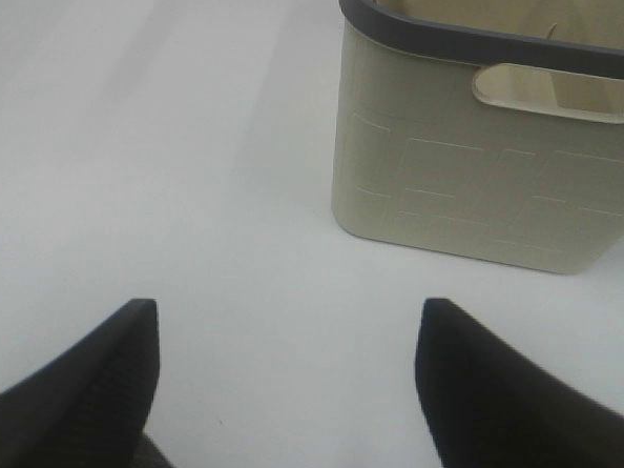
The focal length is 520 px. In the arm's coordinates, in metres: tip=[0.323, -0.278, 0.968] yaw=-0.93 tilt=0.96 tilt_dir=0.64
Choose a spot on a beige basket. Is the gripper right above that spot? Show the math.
Beige basket: at (456, 186)
Where the gripper would land: below the image
Error right in the image: about 0.112 m
Error up in the image: about 0.152 m
Image right, in the arm's axes = (cos(yaw), sin(yaw)) = (cos(-0.93), sin(-0.93)) = (0.598, -0.802)
Image up, in the arm's axes = (-sin(yaw), cos(yaw)) = (0.802, 0.598)
Move = error right * image right + error up * image up = 0.112 * (0.598, -0.802) + 0.152 * (0.802, 0.598) = (0.189, 0.001) m
New position = tip + move = (0.323, -0.278) + (0.189, 0.001) = (0.512, -0.277) m
Length of the move = sqrt(0.189^2 + 0.001^2) = 0.189 m
Lined up (within 0.02 m)? 0.189 >= 0.02, so no
